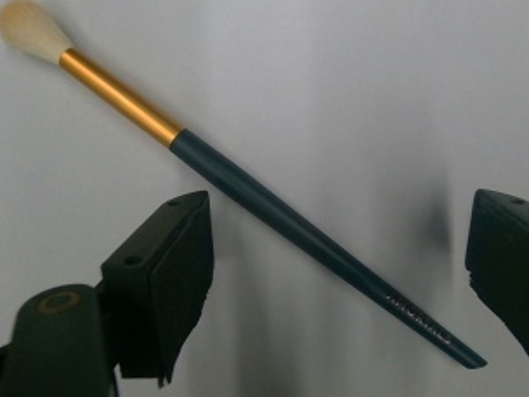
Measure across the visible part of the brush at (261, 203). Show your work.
True size: about 16.5 cm
Endpoints: (2, 9), (480, 367)
Apparent size = sqrt((480 - 2)^2 + (367 - 9)^2) = 597 px
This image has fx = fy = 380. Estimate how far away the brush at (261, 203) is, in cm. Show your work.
Depth = focal length * true size / apparent size = 380 * 16.5 / 597 = 10.5 cm
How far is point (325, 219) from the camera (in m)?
0.11
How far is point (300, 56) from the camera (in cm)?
10.6
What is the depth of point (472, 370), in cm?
11.5
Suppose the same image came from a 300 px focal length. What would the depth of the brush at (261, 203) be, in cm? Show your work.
Depth = focal length * true size / apparent size = 300 * 16.5 / 597 = 8.3 cm
